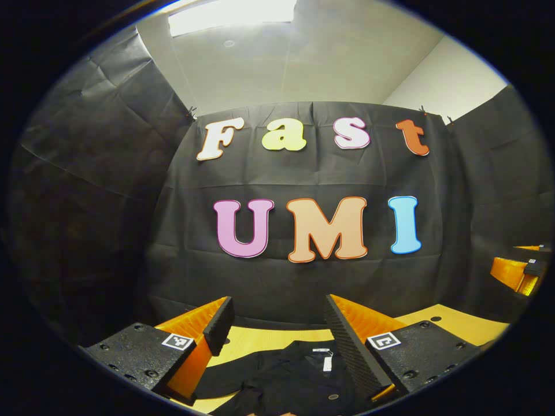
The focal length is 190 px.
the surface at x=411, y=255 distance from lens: 609 millimetres
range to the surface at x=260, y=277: 717 millimetres
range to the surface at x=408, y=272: 595 millimetres
